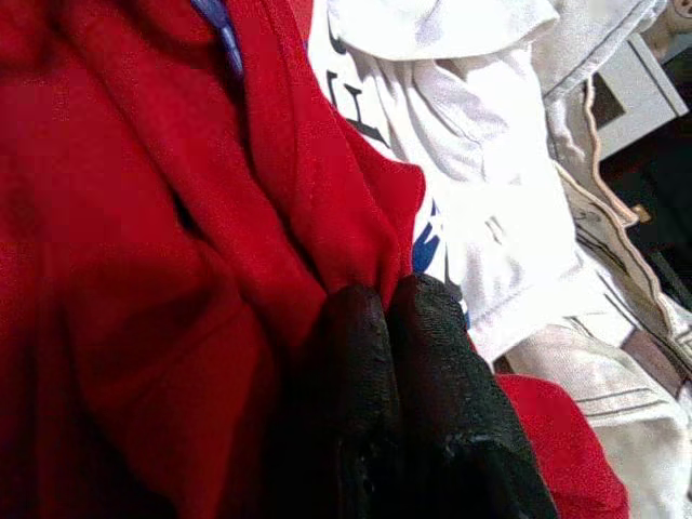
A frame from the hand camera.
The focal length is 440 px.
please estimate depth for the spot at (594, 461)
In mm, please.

Somewhere near 103 mm.

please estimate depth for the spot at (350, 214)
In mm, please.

Somewhere near 97 mm.

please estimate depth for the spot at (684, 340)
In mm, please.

Somewhere near 255 mm.

